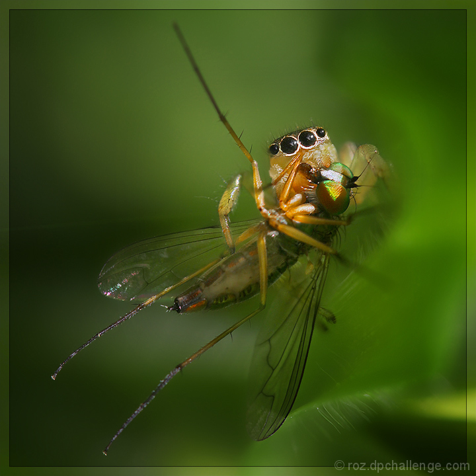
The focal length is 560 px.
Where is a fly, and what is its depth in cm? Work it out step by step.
Pixel: (253, 262)
Edge pixels: (104, 453), (329, 139)
Span in the image = √((329 - 104)² + (453 - 139)²) = 386 px
Real span ≈ 1.0 cm
Depth = focal length · real span / span in the image = 560 · 1.0 / 386 = 1.5 cm
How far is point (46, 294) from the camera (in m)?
0.017
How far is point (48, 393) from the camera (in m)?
0.016
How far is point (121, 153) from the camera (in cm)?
1.8
